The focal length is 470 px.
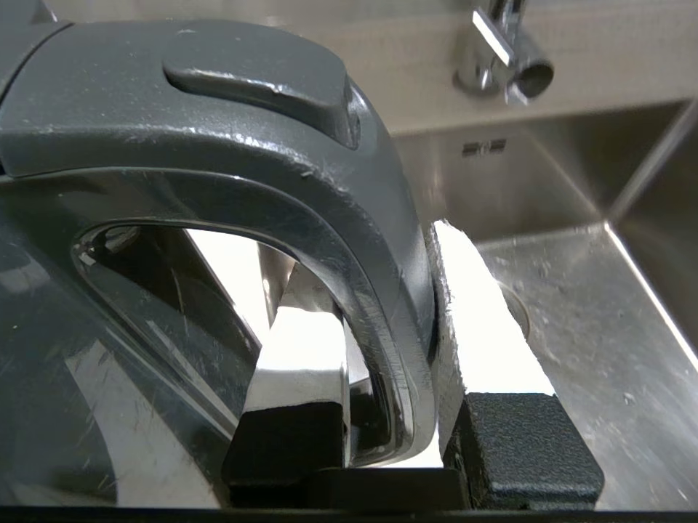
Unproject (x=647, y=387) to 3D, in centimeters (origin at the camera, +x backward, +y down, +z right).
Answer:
(-53.4, 14.2, 33.6)

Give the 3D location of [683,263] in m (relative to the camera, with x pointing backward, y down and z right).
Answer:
(-0.552, 0.002, 0.388)

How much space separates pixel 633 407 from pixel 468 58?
41.2 cm

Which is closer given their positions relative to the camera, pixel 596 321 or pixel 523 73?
pixel 523 73

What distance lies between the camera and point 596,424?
1.673ft

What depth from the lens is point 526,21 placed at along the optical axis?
47.0cm

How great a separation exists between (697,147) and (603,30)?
16.1cm

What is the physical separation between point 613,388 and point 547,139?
0.941ft

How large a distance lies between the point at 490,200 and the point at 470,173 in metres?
0.054

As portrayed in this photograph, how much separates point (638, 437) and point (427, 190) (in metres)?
0.347

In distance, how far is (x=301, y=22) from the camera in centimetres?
42.2

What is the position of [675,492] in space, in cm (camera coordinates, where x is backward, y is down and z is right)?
(-48.0, 23.5, 33.1)

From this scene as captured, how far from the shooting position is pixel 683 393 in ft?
1.746

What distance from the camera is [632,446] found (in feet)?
1.643

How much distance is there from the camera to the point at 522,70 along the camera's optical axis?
42.2 centimetres

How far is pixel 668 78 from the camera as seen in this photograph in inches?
19.88

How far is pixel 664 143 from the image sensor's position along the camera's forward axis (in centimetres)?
52.4

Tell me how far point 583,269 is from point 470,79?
12.13 inches

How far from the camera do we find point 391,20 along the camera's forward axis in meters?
0.436
